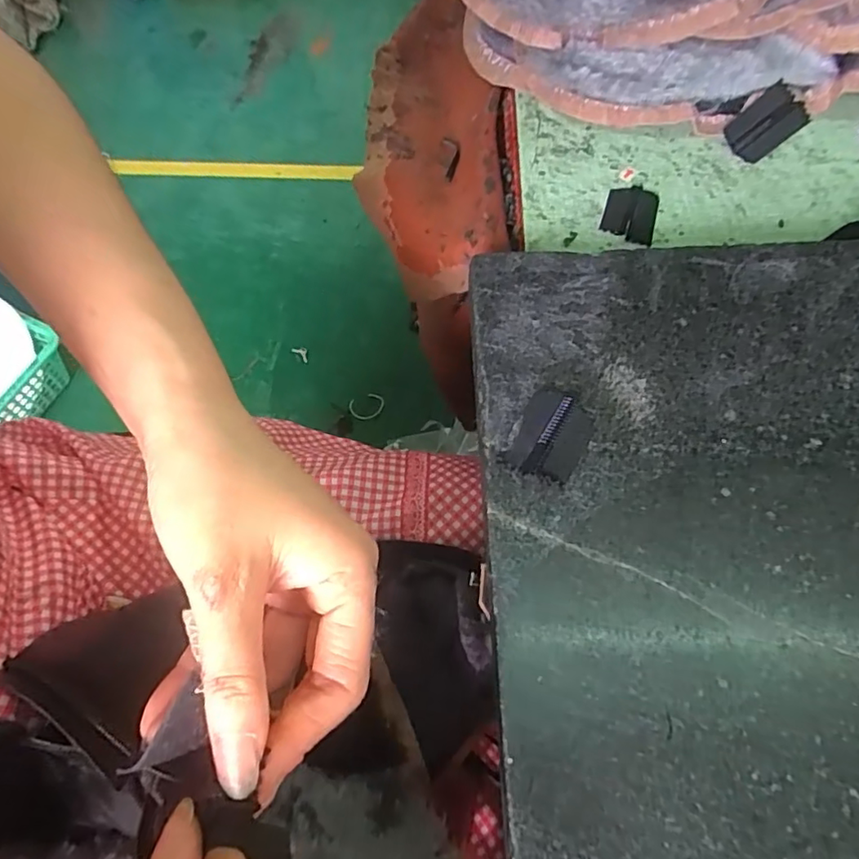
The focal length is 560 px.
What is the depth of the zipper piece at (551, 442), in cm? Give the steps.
Edge pixels: (570, 393), (522, 474)
Physical size ≈ 3.8 cm
Size in pixels = √((570 − 522)² + (474 − 393)²) = 94 px
Depth = focal length × physical size / size in pixels = 560 × 3.8 / 94 = 22.6 cm
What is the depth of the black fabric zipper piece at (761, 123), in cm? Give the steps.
Edge pixels: (732, 153), (801, 100)
Physical size ≈ 5.0 cm
Size in pixels = √((801 − 732)² + (153 − 100)²) = 87 px
Depth = focal length × physical size / size in pixels = 560 × 5.0 / 87 = 32.2 cm
